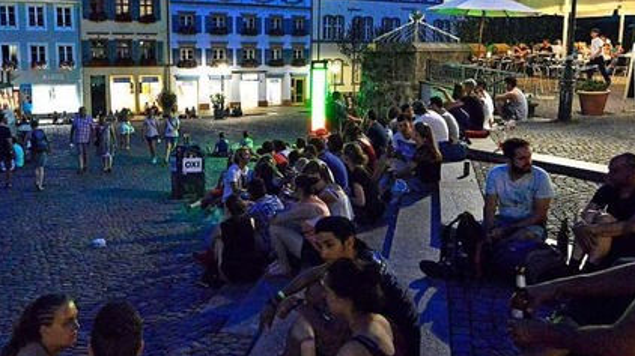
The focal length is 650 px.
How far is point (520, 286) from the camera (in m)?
3.533
